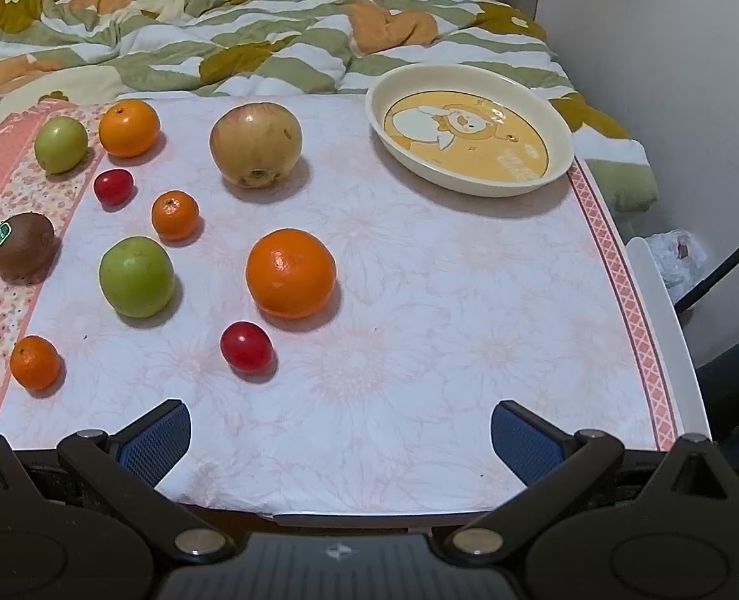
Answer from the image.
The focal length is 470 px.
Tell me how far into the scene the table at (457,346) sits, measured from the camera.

~314 mm

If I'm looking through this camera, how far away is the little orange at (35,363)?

~247 mm

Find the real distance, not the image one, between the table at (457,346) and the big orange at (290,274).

~120 mm

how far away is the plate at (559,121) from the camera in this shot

~427 mm

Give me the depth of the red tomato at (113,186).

~344 mm

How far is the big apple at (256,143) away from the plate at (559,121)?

~299 mm

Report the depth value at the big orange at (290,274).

~285 mm

